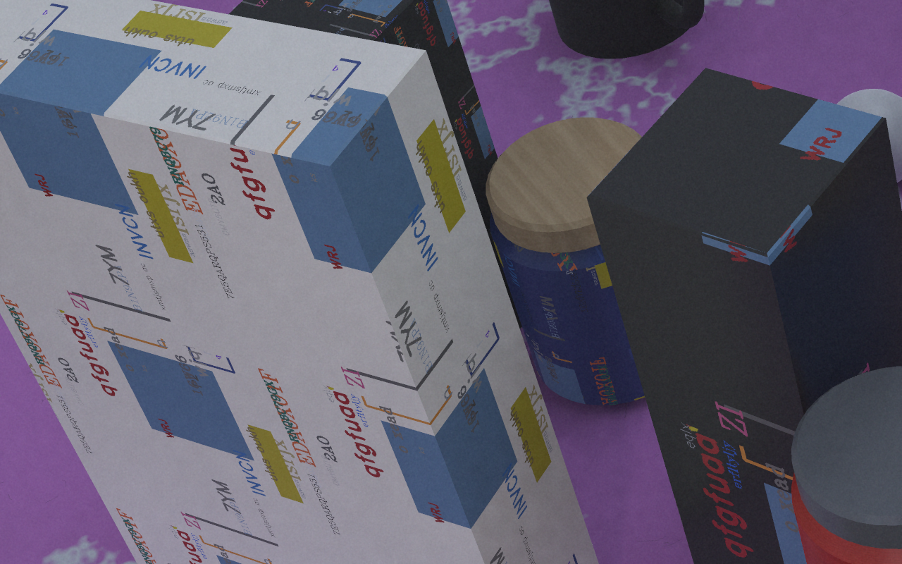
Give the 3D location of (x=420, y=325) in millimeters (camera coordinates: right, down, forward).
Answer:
(-9, 13, 712)

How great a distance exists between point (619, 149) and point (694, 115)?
0.492ft

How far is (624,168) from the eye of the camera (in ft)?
2.412

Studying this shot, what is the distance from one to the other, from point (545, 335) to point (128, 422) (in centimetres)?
17.5

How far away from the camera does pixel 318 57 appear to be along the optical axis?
69.5cm

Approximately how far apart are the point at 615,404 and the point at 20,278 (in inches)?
10.05

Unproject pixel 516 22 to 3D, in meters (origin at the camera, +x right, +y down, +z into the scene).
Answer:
(0.033, -0.130, 1.146)

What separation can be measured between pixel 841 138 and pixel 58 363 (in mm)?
302

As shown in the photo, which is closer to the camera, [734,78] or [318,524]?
[734,78]

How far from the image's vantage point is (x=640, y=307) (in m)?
0.755

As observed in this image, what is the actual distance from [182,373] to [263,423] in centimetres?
3.3

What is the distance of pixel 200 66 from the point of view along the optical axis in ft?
2.320

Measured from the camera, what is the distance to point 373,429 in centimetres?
75.1

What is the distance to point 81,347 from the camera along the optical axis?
32.38 inches

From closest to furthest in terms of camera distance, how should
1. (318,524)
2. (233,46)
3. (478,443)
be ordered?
(233,46), (478,443), (318,524)

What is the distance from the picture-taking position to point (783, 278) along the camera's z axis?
701mm

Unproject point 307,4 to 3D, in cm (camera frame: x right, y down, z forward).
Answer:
(-5.5, -10.7, 88.5)

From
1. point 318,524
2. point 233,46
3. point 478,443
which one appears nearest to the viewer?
point 233,46

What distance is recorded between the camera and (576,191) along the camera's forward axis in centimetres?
88.3

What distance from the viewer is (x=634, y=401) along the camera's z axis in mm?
939

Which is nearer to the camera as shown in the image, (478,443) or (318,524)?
(478,443)

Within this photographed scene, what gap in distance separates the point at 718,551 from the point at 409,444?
0.490 ft
